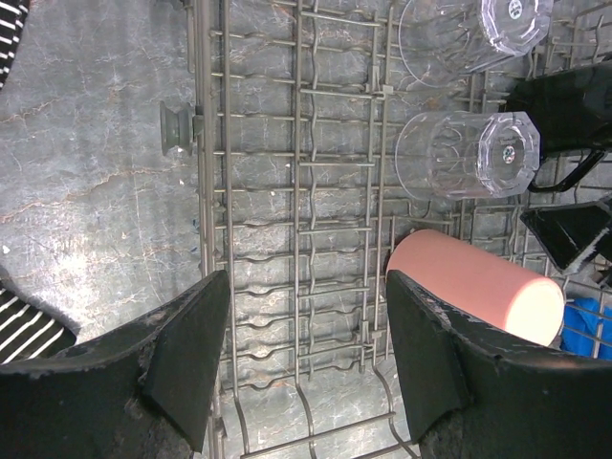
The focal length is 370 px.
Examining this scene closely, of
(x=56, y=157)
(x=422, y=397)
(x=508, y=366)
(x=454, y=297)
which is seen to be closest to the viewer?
(x=508, y=366)

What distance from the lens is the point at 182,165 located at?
0.923ft

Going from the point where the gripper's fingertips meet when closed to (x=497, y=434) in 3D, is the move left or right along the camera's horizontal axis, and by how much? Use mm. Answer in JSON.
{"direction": "right", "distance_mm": 35}

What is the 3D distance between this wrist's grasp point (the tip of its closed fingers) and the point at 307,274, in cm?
19.2

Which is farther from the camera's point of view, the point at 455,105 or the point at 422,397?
the point at 455,105

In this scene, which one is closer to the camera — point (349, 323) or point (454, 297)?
point (454, 297)

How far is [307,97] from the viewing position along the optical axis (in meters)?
0.31

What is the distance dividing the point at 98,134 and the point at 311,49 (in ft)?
0.57

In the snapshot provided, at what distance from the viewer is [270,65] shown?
29.2 centimetres

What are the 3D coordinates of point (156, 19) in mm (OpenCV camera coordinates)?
(-108, -145, 256)

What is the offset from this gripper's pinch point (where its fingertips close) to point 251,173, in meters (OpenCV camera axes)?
(-0.047, -0.064, 0.153)

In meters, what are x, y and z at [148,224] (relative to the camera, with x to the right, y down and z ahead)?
(-0.123, -0.003, 0.280)

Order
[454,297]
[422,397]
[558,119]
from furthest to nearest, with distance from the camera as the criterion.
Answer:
[558,119]
[454,297]
[422,397]

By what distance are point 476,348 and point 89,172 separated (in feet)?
0.89

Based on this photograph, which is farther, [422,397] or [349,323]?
[349,323]

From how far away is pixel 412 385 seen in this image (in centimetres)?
11.1

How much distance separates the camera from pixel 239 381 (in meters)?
0.33

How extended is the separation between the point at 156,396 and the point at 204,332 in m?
0.03

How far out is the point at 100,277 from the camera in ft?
0.90

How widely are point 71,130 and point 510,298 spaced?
320 mm

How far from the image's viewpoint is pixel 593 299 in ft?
1.64

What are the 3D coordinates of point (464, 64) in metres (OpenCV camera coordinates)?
(0.124, -0.134, 0.302)

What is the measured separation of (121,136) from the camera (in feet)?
0.86

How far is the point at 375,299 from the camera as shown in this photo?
0.37 m

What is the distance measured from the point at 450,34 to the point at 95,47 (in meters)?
0.26

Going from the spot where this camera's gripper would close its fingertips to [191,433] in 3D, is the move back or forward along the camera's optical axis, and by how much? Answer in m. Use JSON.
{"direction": "back", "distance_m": 0.047}

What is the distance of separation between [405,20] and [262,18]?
13.3cm
